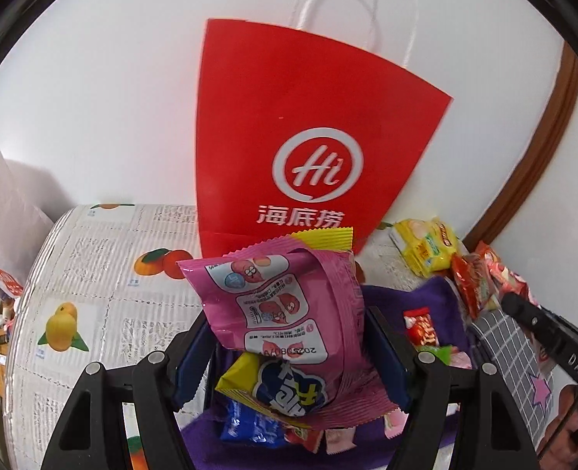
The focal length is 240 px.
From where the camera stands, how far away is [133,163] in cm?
28.5

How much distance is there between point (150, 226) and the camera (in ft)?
1.017

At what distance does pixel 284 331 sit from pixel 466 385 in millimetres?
75

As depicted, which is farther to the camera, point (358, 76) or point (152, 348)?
point (152, 348)

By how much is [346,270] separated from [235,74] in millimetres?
151

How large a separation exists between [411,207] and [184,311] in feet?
1.463

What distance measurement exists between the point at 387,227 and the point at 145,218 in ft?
1.432

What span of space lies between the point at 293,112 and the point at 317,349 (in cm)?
16.4

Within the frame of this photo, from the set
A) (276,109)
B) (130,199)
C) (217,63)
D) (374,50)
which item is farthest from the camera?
(130,199)

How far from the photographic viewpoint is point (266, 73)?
5.62 inches

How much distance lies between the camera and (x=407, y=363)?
0.217ft

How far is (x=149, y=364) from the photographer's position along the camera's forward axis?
63mm

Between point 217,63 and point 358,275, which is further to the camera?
point 358,275

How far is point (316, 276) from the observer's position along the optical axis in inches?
3.72

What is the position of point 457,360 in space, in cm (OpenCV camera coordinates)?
(20.1, 14.6, 20.0)

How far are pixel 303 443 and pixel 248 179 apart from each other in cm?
24.5

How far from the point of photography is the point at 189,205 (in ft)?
1.178

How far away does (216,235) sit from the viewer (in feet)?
0.873

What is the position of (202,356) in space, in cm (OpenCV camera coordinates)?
(-3.5, 4.9, 8.2)

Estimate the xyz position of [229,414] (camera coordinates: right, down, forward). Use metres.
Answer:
(-0.049, 0.144, 0.148)

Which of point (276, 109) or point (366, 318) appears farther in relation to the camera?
point (276, 109)

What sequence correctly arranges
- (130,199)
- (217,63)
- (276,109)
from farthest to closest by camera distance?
(130,199), (276,109), (217,63)

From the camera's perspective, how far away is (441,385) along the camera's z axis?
5.2cm
